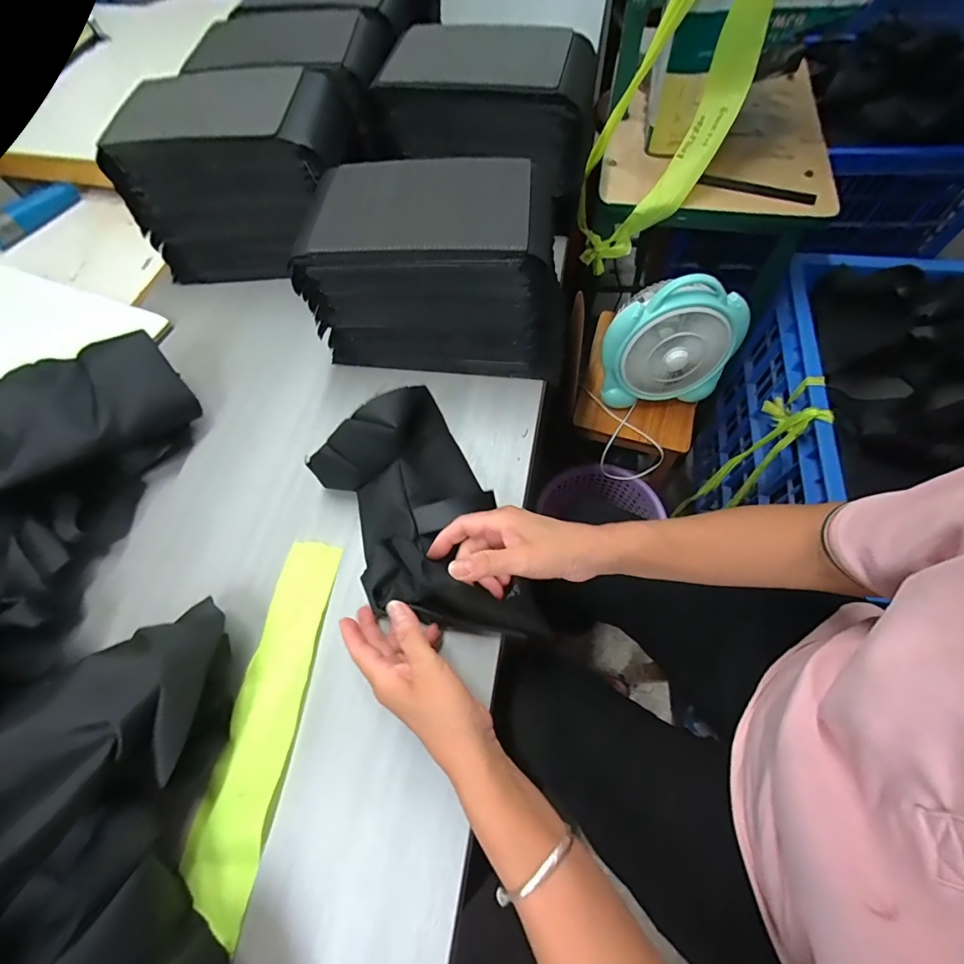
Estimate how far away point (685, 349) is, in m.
0.728
